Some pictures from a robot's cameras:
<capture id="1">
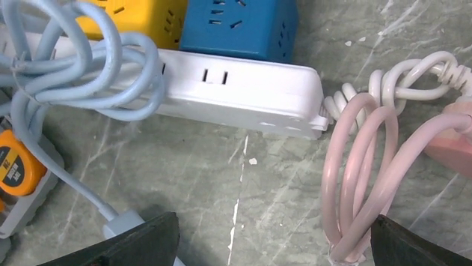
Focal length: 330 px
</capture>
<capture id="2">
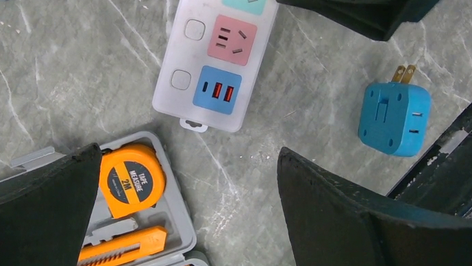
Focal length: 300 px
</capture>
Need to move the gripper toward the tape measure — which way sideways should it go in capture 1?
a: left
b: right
a: left
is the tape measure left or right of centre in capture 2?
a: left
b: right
a: left
